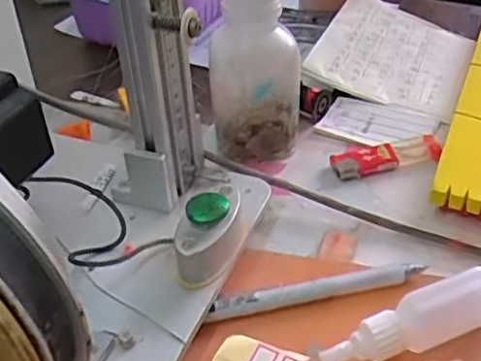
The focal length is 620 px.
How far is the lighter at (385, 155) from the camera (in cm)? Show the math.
Edge pixels: (330, 166), (442, 145)
Physical span ≈ 8.4 cm
Span in the image = √((442 - 330)² + (166 - 145)²) = 114 px
Distance = focal length · physical span / span in the image = 620 · 8.4 / 114 = 45.7 cm
